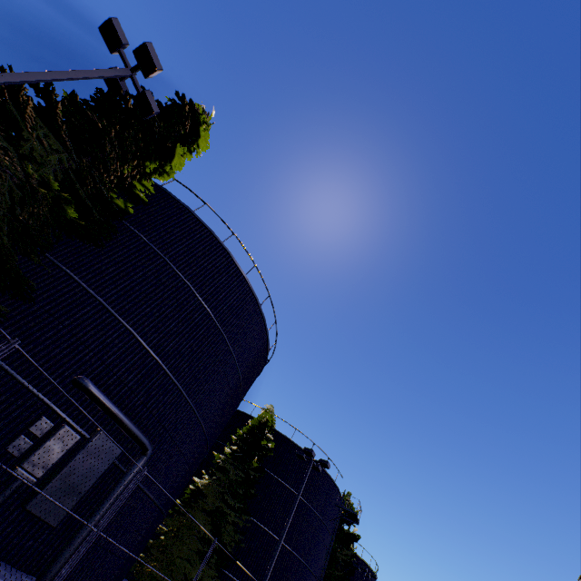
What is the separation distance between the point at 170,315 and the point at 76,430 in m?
4.76

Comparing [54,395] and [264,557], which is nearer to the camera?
[54,395]

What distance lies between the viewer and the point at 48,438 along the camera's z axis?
27.0ft

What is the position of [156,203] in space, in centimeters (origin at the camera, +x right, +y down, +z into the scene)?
(-633, -410, 1374)

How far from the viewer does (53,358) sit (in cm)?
899

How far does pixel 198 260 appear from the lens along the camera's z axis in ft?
44.8

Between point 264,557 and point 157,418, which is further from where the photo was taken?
point 264,557

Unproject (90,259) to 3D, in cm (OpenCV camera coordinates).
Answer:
(-746, -117, 1082)

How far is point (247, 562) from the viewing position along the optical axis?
1933 cm

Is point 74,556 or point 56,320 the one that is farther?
point 56,320

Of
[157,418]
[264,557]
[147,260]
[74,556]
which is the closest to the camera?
[74,556]

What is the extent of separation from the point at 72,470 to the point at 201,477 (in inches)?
642

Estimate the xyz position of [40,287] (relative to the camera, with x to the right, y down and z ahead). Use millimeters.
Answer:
(-8219, -104, 9547)

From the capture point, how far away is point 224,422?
16203 mm

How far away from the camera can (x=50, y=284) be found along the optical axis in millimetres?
9734

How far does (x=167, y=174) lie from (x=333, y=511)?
96.6 feet

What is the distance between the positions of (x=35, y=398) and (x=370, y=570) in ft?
152

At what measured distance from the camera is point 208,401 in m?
13.5

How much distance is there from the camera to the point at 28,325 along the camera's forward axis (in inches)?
352

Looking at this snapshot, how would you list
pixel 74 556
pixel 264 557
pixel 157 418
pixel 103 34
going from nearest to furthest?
pixel 74 556 < pixel 103 34 < pixel 157 418 < pixel 264 557

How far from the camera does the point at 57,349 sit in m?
9.13

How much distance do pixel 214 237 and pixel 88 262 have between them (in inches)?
223

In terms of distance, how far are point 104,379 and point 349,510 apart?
24.9m
